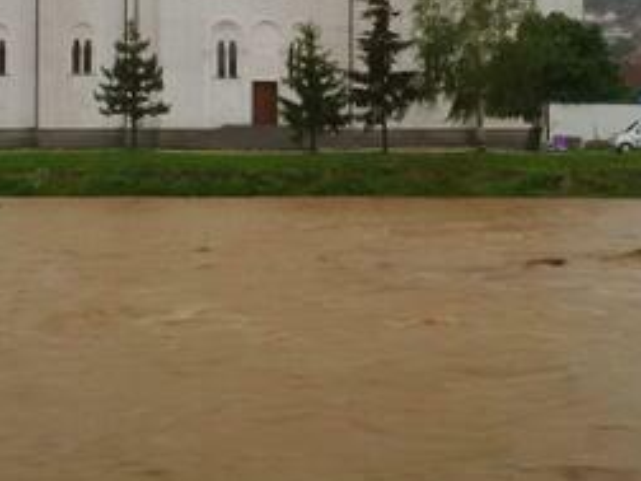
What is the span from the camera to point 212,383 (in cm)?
1016

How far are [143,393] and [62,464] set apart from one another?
198cm

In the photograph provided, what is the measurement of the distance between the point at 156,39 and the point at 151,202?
17524 mm

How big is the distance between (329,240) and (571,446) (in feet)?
38.5

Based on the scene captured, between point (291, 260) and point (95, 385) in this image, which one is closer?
point (95, 385)

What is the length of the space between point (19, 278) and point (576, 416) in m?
8.77

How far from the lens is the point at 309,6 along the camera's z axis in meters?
42.6

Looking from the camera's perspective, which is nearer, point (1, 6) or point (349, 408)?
point (349, 408)

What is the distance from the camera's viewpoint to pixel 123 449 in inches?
322

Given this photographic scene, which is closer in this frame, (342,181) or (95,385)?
(95,385)

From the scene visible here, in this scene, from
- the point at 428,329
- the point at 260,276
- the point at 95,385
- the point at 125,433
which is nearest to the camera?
the point at 125,433

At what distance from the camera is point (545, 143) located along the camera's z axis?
4908cm

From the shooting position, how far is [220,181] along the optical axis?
28.1 meters

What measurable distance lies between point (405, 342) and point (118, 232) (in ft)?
32.0

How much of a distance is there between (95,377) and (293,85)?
25.3m

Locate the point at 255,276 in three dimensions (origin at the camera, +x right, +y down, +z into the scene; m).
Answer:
(-0.82, 0.44, 15.98)

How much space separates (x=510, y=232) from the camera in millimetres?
21120

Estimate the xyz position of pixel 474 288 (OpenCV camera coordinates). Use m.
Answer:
(1.83, 0.56, 15.11)

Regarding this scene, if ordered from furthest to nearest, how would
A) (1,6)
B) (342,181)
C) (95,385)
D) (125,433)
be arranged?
(1,6) > (342,181) > (95,385) > (125,433)

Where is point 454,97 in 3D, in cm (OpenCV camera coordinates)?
(462, -492, 4319)

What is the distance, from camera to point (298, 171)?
28.8 m

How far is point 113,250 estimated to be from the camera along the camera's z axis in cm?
1839

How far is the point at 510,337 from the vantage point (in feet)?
39.8
